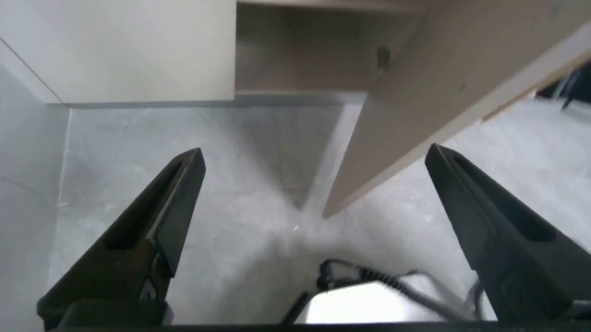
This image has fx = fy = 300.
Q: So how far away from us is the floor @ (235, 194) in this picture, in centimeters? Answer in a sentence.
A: The floor @ (235, 194) lies at roughly 81.1 cm from the camera.
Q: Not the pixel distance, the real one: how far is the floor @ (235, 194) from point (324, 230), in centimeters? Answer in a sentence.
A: Measured in 3D, the distance from the floor @ (235, 194) to point (324, 230) is 26.0 cm.
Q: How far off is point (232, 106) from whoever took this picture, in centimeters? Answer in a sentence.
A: The distance between the lens and point (232, 106) is 90.3 cm.
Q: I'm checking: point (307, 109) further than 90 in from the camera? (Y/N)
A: N.
